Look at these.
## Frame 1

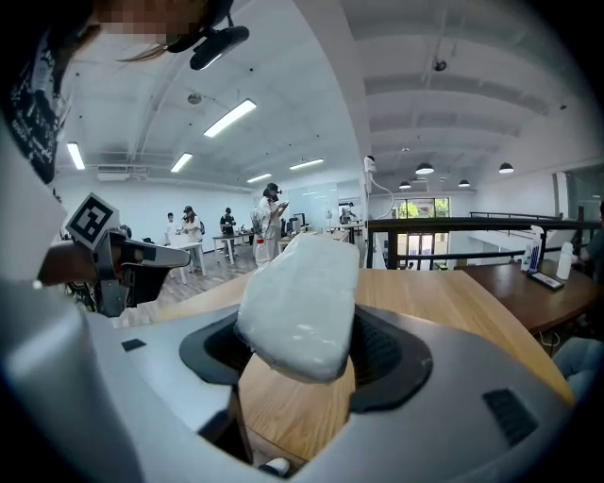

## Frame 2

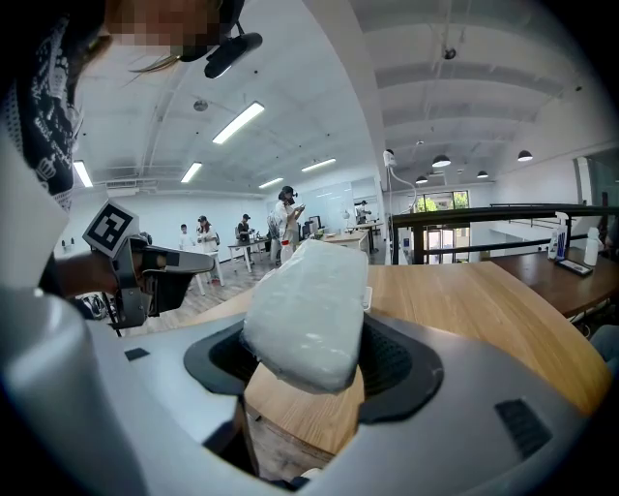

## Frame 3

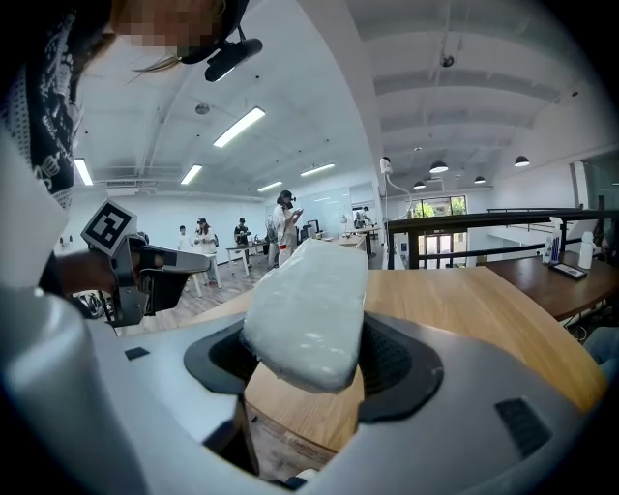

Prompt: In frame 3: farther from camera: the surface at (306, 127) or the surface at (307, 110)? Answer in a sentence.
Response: The surface at (306, 127) is more distant.

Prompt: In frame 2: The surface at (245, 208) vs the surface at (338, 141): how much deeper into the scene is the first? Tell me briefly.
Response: 1.43 m more distance.

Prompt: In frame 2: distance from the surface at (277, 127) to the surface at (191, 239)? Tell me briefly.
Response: About 4.15 m.

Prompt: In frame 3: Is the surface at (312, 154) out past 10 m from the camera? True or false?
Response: false

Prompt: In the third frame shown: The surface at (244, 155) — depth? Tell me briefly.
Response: Looks like 4.09 m.

